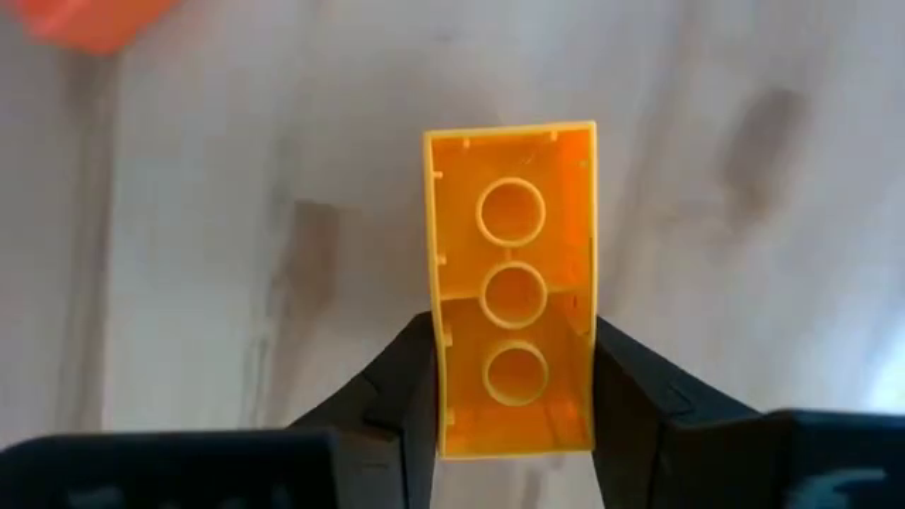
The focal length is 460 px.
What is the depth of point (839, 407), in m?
0.135
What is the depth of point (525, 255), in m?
0.088
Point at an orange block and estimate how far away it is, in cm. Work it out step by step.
Location: (511, 176)
Edges: (508, 127), (525, 453)
Size in pixels = sqrt((525 - 508)**2 + (453 - 127)**2) = 326 px
True size ~ 6.2 cm
Depth = focal length * true size / size in pixels = 460 * 6.2 / 326 = 8.7 cm
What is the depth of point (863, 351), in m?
0.131
